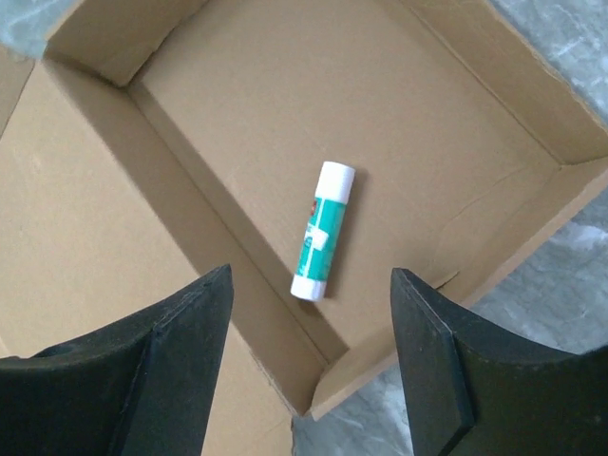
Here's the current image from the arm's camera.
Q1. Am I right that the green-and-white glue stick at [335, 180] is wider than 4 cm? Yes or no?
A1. no

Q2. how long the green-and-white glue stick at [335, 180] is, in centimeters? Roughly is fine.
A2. I'd put the green-and-white glue stick at [335, 180] at 8 cm.

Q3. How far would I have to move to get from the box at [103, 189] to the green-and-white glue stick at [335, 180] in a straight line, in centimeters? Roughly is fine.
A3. ~13 cm

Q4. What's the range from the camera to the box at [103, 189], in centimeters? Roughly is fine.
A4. 23 cm or so.

